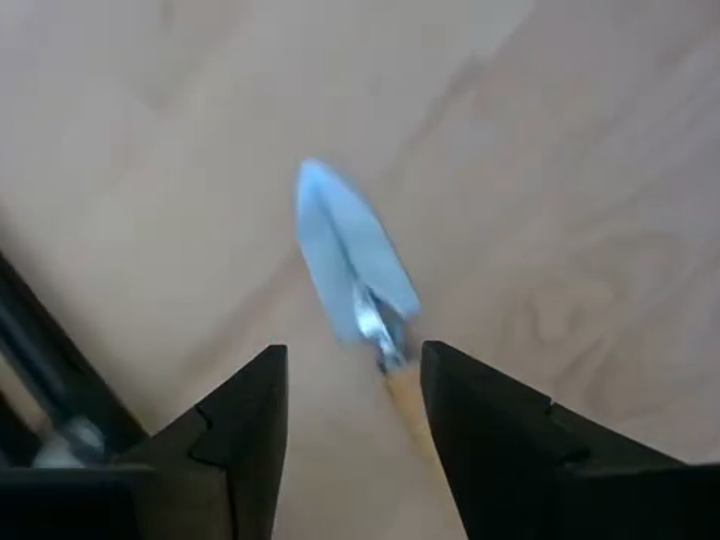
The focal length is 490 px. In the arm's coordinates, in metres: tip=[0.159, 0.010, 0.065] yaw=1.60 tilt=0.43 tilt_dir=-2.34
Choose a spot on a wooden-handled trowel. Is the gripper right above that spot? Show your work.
Wooden-handled trowel: at (347, 261)
Spot straight below the gripper: (396, 314)
Error right in the image ≈ -0.019 m
Error up in the image ≈ 0.020 m
Image right, in the arm's axes = (cos(yaw), sin(yaw)) = (cos(1.60), sin(1.60)) = (-0.029, 1.000)
Image up, in the arm's axes = (-sin(yaw), cos(yaw)) = (-1.000, -0.029)
Move = error right × image right + error up × image up = -0.019 × (-0.029, 1.000) + 0.020 × (-1.000, -0.029) = (-0.019, -0.020) m
New position = tip + move = (0.159, 0.010) + (-0.019, -0.020) = (0.140, -0.010) m
Distance to move = √((-0.019)² + (-0.020)²) = 0.028 m
Lined up (within 0.02 m)? 0.028 ≥ 0.02, so no
